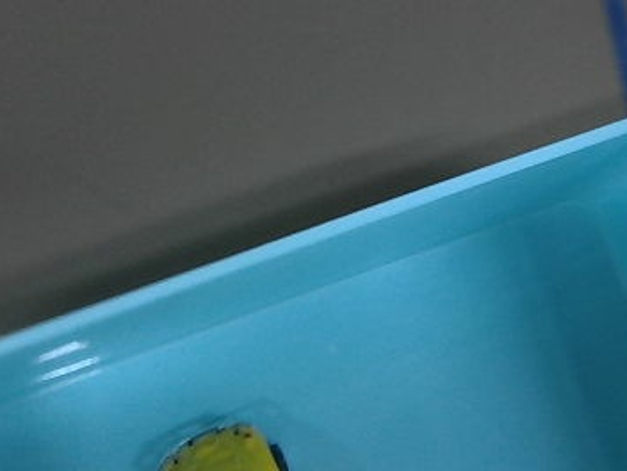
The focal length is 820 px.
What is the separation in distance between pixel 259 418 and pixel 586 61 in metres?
0.213

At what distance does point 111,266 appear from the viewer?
0.368 metres

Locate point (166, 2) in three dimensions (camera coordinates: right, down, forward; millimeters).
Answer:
(-67, -107, 379)

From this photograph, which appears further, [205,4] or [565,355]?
[205,4]

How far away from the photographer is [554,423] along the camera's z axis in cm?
34.0

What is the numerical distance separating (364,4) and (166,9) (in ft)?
0.296

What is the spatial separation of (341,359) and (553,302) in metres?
0.093

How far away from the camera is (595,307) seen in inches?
13.54

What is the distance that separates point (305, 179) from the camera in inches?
14.38

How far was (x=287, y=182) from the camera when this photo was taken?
0.366 m

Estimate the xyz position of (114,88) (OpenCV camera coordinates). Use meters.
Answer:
(-0.089, -0.066, 0.376)

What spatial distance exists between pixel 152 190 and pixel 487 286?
0.500ft

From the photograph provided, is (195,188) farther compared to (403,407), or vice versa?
(195,188)

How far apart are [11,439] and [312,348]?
0.416 ft

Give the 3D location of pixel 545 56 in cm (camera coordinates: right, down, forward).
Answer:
(10.6, -8.2, 36.3)

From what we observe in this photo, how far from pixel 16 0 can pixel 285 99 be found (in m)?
0.131

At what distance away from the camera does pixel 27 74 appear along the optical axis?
38.0cm

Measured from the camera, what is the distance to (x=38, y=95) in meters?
0.379

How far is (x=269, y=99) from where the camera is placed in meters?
0.370

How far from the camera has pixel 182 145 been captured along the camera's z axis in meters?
0.371
